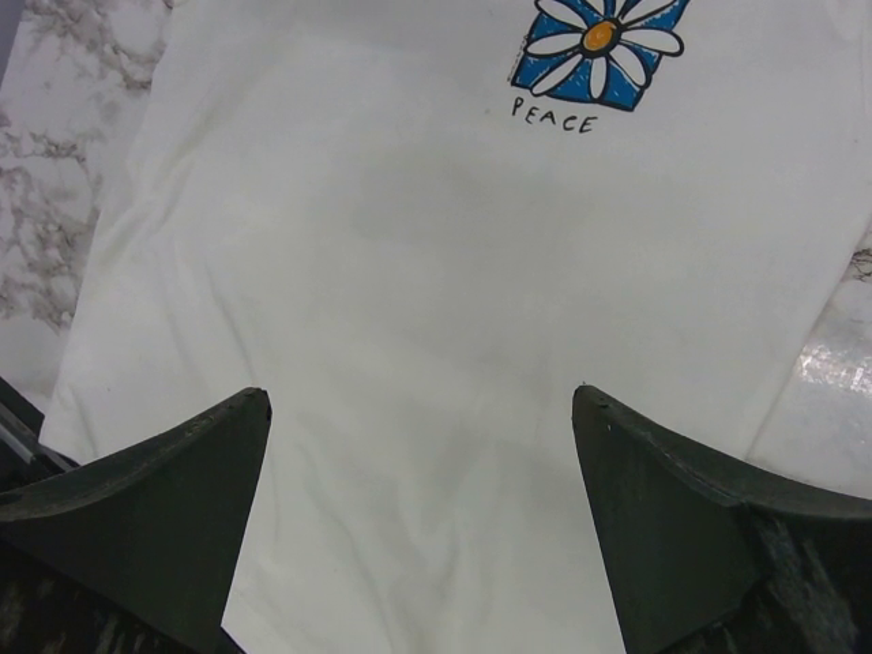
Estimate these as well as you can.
### Advance the TCP 0.4 m along its approach direction: would it remain short of the flower emblem?
Nope

### Tell me the along-axis distance from the gripper's tips to the white T-shirt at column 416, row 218. Use metres.
~0.176 m

### left or right of the jaws: the flower emblem
Right

### is it lined up with the white T-shirt within 0.03 m or not
Nope

